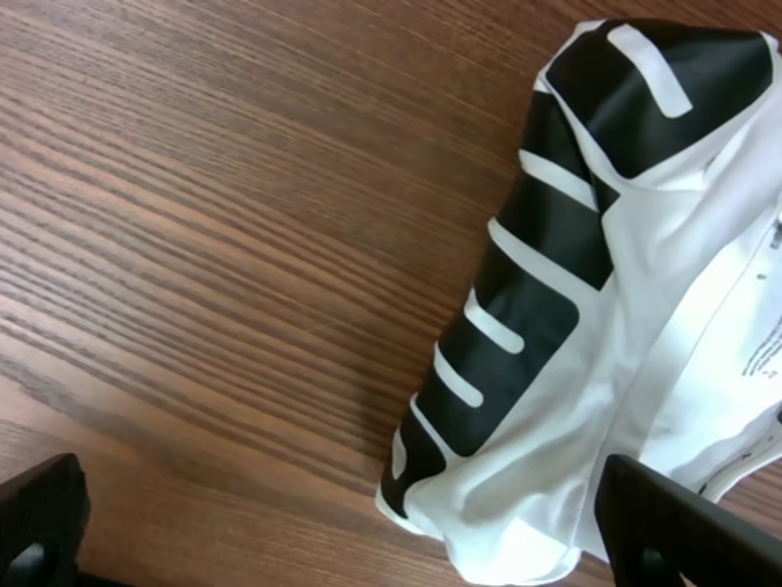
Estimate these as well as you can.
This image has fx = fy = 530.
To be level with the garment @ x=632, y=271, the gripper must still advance 9 cm.
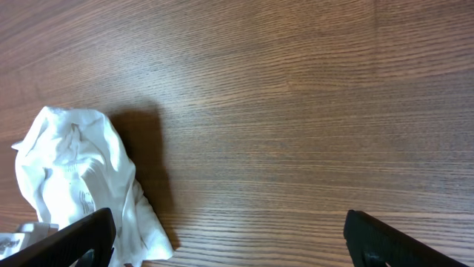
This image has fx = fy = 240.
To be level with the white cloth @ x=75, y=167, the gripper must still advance 14 cm.
